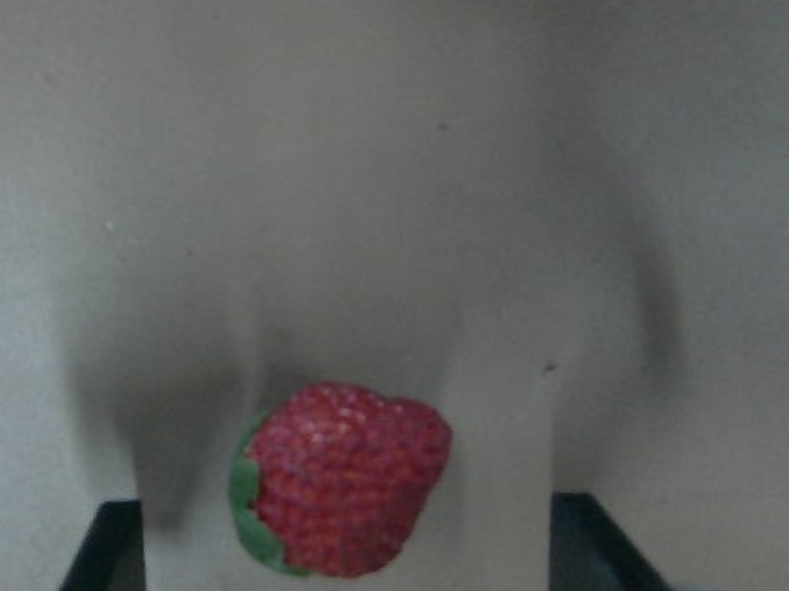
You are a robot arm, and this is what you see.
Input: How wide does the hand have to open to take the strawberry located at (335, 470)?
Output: ~32 mm
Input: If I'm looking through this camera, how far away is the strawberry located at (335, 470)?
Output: ~128 mm
